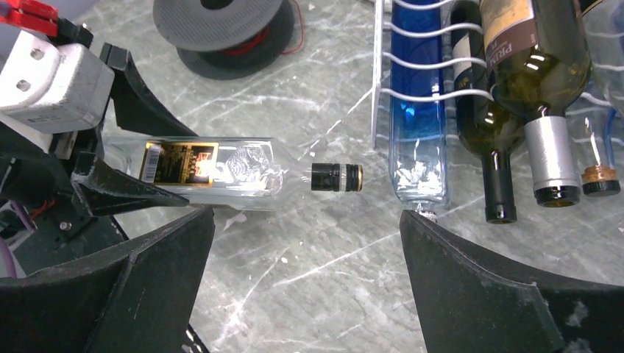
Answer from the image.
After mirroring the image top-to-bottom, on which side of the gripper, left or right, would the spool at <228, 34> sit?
Left
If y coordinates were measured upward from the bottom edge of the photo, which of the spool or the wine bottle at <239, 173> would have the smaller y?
The wine bottle
